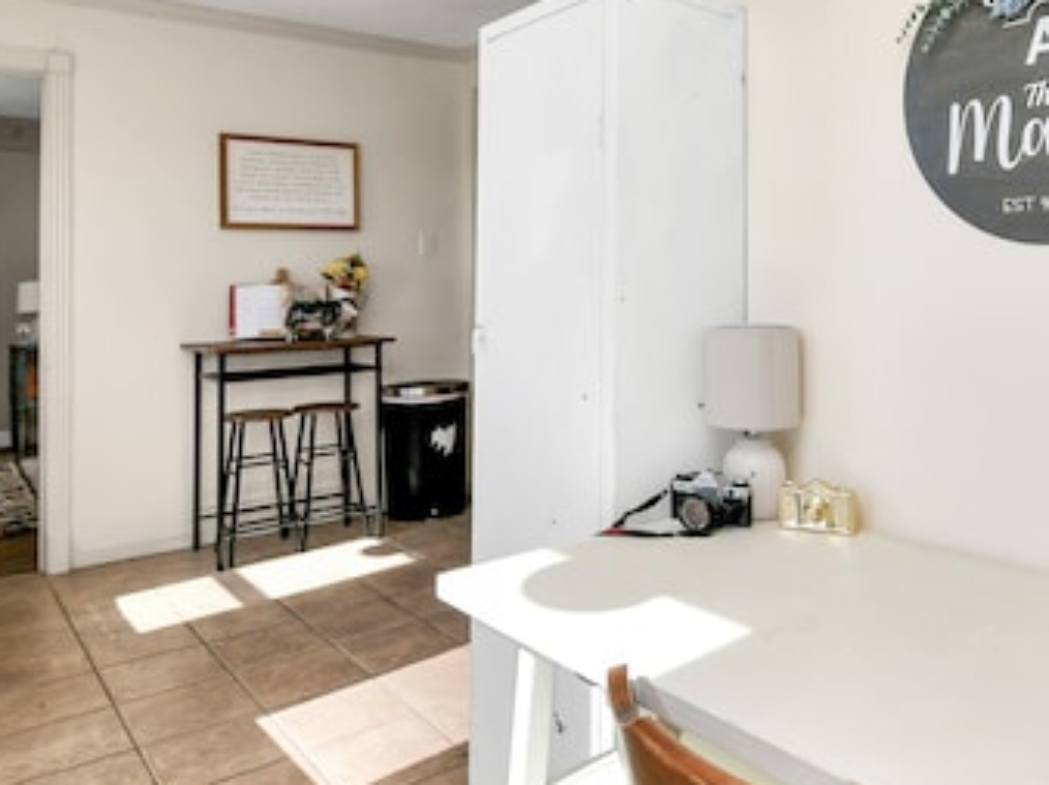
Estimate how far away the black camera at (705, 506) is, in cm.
160.9
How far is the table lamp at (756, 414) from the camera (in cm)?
166.3
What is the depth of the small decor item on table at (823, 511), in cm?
161.0
